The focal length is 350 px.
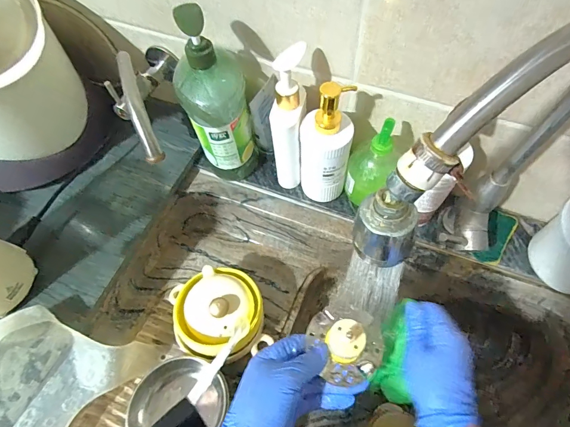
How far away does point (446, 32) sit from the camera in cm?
37.0

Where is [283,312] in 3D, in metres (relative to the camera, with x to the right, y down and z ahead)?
(-0.001, 0.167, 0.583)

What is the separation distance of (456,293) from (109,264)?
0.559m

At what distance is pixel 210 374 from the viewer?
18.99 inches

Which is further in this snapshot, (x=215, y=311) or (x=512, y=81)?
(x=215, y=311)

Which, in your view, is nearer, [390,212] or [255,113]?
[390,212]

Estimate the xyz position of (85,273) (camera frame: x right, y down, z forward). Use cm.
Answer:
(-29.1, 8.8, 52.7)

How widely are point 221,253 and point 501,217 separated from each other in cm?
48.6

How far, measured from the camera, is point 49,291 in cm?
50.8

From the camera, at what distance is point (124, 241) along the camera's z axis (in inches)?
21.80

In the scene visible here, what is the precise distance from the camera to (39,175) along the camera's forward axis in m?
0.609

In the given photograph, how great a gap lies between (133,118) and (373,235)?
28.2cm

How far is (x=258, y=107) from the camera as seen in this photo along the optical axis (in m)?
0.518

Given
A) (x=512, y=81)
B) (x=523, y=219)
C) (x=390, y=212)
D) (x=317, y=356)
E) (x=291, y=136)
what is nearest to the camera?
(x=512, y=81)

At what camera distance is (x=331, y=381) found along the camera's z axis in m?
0.327

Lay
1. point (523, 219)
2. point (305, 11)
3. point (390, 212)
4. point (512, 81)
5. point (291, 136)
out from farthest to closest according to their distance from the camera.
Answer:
point (523, 219), point (291, 136), point (305, 11), point (390, 212), point (512, 81)

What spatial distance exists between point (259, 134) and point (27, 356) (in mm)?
444

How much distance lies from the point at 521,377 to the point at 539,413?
0.059 m

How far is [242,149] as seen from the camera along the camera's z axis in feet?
1.804

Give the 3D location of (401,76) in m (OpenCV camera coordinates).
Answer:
(0.152, -0.177, 0.439)

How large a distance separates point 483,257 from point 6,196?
782 mm

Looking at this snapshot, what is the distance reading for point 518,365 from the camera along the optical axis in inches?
23.25

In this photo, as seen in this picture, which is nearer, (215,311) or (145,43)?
(215,311)
